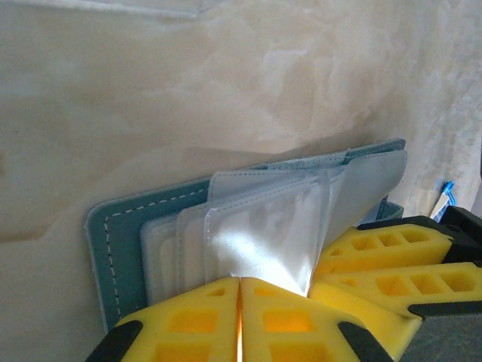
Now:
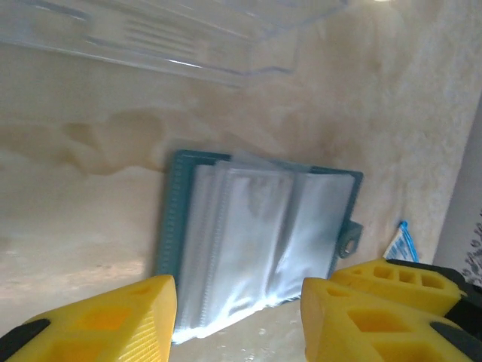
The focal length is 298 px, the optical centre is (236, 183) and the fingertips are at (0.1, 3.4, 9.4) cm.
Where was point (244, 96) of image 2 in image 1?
[201, 37]
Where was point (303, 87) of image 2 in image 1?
[315, 6]
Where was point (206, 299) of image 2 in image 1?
out of view
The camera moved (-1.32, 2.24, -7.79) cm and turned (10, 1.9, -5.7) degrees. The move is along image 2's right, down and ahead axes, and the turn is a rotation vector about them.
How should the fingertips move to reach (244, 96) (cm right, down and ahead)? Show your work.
Match in image 1: (201, 37)
Lens distortion: small
With the camera's turn undone = (201, 37) rotated by (-10, -1.9, 5.7) degrees = (205, 94)
Disparity in x = 205 - 244 = -39 px
Pixels from centre = 205 - 236 = -31 px
Depth = (focal length * move right - pixels from centre * move ahead) / disparity = (298 * (-1.32) - (-31) * (-7.79)) / (-39) = (-393.36 - 241.49) / (-39) = -634.85 / (-39) = 16.3 cm
Right of the camera = (x - centre x) * depth / focal length = (244 - 236) * 16.3 / 298 = 0.4 cm
Down from the camera = (y - centre y) * depth / focal length = (96 - 183) * 16.3 / 298 = -4.8 cm
From the fingertips = (right, down, depth) - fingertips = (0.4, -4.8, 16.3) - (0.1, 3.4, 9.4) = (0.3, -8.2, 6.9) cm
Would closing now pinch that exact spot? no
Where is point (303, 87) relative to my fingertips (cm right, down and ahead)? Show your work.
Match in image 1: (315, 6)
Lens distortion: small
With the camera's turn undone = (315, 6) rotated by (-10, -1.9, 5.7) degrees = (312, 79)
Disparity in x = 312 - 303 = 9 px, too small to triangulate
Depth by eye: about 18.7 cm
Right of the camera = (x - centre x) * depth / focal length = (303 - 236) * 18.7 / 298 = 4.2 cm
Down from the camera = (y - centre y) * depth / focal length = (87 - 183) * 18.7 / 298 = -6.0 cm
From the fingertips = (right, down, depth) - fingertips = (4.2, -6.0, 18.7) - (0.1, 3.4, 9.4) = (4.1, -9.4, 9.3) cm
Would closing now pinch that exact spot? no
